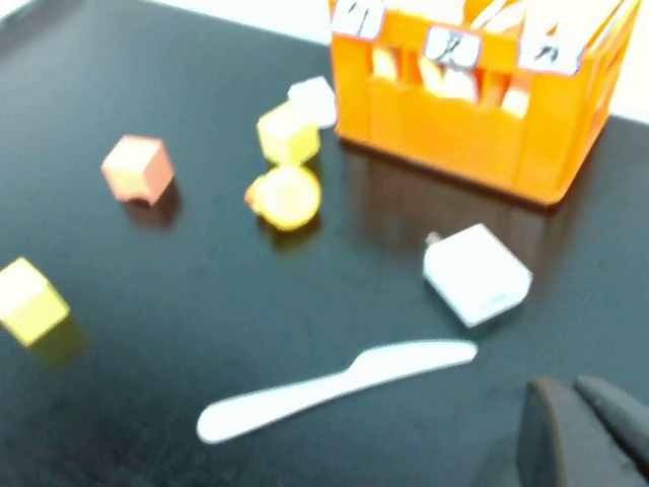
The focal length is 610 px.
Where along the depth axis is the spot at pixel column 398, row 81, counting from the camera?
47 cm.

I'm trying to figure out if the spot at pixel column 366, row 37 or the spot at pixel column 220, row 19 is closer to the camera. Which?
The spot at pixel column 366, row 37.

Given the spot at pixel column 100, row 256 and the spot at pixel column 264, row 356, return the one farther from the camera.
The spot at pixel column 100, row 256.

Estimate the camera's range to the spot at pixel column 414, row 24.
42 cm.

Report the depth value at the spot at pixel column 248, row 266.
45 cm.

